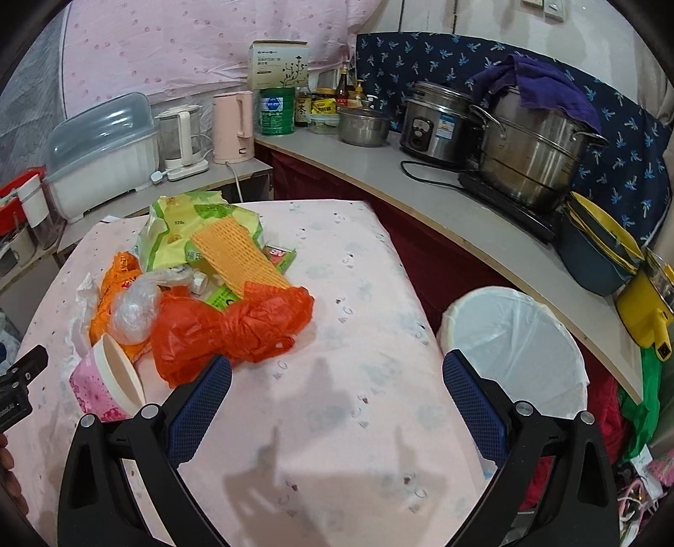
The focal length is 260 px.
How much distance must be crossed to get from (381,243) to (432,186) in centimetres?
27.7

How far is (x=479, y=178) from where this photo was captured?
0.559 meters

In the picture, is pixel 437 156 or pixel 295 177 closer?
pixel 437 156

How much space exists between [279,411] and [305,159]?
2.039ft

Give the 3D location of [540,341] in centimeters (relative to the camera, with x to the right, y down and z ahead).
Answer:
(33.4, 9.7, 33.0)

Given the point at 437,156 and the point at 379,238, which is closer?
the point at 379,238

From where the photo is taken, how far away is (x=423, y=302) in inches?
26.39

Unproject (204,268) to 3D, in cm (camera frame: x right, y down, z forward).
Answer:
(-16.3, -1.7, 28.8)

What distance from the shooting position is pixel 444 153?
0.680 metres

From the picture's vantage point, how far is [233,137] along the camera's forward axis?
0.687m

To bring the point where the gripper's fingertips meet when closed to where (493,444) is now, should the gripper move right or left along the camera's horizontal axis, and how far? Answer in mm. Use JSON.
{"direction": "right", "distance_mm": 48}

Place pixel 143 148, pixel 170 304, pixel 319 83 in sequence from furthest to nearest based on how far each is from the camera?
pixel 319 83
pixel 143 148
pixel 170 304

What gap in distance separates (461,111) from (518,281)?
1.856 ft

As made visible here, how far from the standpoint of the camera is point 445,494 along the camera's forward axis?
15.9 centimetres

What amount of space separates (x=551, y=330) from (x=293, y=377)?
15.37 inches

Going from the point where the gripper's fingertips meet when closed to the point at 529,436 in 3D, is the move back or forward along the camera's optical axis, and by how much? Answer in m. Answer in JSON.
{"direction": "back", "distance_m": 0.078}

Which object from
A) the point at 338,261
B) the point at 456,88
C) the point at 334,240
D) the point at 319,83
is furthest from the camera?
the point at 319,83

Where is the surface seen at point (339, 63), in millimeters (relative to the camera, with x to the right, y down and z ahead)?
(2, -1093, 958)

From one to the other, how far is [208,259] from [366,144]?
2.321 feet

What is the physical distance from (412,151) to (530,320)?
0.617 meters

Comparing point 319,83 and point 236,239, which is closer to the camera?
point 236,239

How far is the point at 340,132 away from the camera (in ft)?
2.540

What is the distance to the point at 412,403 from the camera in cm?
22.8

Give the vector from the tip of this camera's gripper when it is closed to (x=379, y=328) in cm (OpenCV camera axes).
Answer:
(4.5, 1.6, 16.4)

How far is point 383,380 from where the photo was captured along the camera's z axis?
0.246 metres

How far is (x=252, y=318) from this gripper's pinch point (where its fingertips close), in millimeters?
114

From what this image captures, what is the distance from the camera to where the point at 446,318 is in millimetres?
301
